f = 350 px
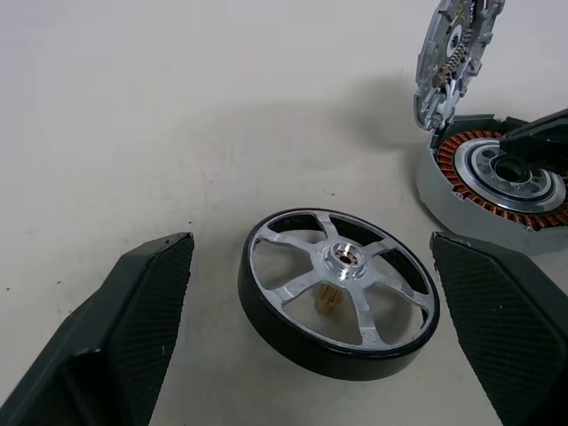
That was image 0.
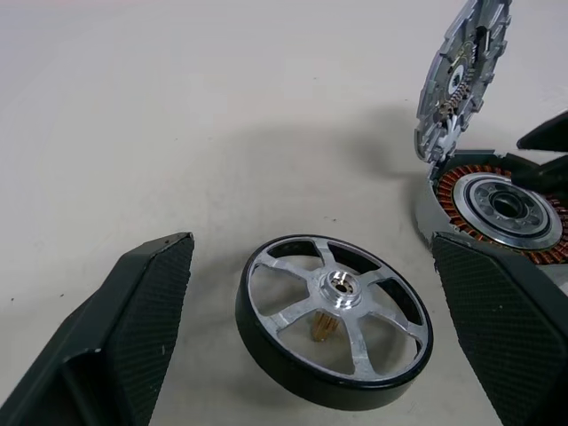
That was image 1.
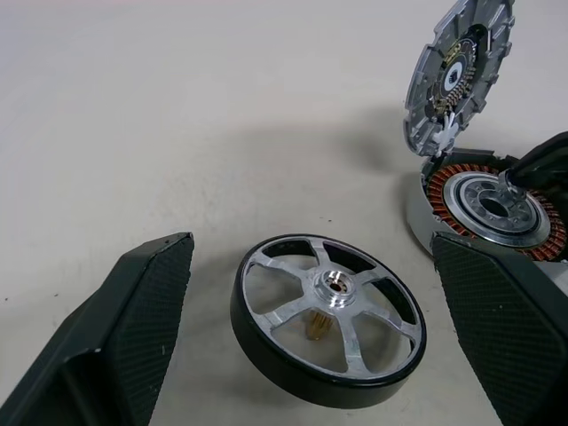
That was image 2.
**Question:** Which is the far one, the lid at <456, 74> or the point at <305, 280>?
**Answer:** lid at <456, 74>

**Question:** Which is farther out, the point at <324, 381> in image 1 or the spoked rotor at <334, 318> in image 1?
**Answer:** spoked rotor at <334, 318> in image 1

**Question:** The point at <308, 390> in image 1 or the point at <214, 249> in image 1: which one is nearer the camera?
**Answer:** point at <308, 390> in image 1

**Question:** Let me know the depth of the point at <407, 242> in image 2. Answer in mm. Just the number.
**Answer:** 203

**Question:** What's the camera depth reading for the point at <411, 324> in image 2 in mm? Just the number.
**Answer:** 147

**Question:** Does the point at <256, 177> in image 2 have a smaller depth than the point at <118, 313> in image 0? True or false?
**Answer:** false

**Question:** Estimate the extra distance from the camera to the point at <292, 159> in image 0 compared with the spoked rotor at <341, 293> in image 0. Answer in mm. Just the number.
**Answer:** 74

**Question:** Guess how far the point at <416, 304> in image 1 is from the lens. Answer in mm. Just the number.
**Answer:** 153

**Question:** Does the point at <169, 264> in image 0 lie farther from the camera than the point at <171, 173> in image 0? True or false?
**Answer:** false

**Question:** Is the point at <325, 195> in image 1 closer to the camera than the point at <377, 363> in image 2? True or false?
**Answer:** false

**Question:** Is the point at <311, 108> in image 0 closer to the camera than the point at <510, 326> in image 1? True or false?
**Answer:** false

